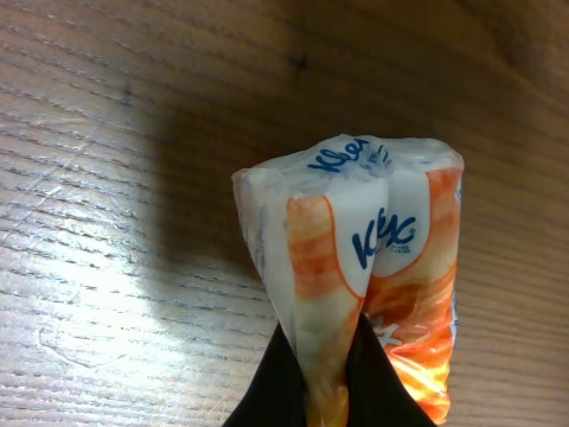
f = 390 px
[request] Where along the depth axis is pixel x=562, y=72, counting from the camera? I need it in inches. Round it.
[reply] Roughly 4in from the viewpoint.
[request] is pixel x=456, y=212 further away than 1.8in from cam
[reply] Yes.
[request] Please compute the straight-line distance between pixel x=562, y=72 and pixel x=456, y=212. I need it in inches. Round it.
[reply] Approximately 2in.
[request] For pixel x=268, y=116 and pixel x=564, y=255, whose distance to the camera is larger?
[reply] Farther: pixel x=564, y=255
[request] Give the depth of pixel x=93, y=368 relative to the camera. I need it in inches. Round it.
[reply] 4in or so.
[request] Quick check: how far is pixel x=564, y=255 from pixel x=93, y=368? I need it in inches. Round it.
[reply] Approximately 6in.
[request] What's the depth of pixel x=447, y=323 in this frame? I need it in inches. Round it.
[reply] Approximately 3in.
